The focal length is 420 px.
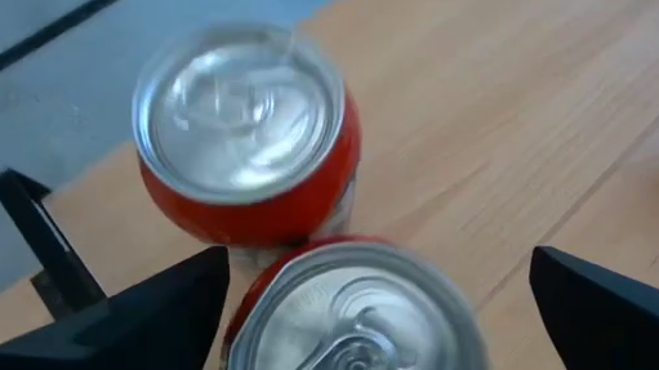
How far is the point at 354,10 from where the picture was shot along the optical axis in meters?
0.277

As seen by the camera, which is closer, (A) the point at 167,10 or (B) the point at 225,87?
(B) the point at 225,87

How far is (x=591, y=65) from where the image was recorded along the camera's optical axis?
10.30 inches

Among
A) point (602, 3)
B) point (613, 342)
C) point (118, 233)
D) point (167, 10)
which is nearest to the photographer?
point (613, 342)

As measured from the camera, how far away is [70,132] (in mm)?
1343

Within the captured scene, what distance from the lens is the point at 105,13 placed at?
1517 mm

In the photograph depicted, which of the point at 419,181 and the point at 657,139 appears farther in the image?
the point at 657,139

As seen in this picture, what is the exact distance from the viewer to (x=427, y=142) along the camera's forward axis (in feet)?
0.800

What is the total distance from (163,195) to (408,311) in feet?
0.219

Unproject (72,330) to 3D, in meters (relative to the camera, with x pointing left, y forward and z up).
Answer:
(0.039, 0.064, -0.022)

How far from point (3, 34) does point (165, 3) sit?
57.4cm

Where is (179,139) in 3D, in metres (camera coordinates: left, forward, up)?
(0.037, 0.103, 0.011)

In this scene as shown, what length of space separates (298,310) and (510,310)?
31.0 cm

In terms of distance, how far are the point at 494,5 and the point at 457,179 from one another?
0.432 feet

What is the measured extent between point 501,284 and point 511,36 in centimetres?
16.0

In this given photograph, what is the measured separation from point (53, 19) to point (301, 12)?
0.888 m

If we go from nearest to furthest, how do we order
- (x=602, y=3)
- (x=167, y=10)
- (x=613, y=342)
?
(x=613, y=342)
(x=602, y=3)
(x=167, y=10)

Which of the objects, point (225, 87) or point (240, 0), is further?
point (240, 0)

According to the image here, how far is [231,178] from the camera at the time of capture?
100 millimetres

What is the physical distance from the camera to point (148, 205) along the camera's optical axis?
23.1cm

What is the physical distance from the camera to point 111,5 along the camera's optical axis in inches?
60.28

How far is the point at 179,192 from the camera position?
9.8 centimetres

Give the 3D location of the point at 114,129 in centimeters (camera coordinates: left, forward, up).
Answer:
(68.8, 134.3, 17.7)
